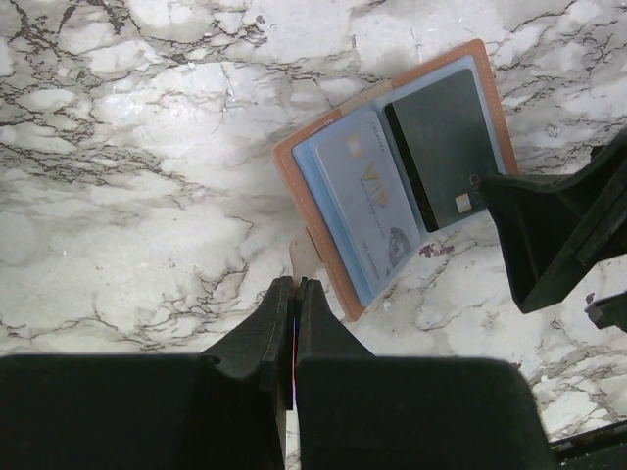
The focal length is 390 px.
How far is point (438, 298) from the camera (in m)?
0.28
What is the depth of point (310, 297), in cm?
11.9
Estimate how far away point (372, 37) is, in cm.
21.6
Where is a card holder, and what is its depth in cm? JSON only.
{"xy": [306, 157], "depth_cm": 18.1}
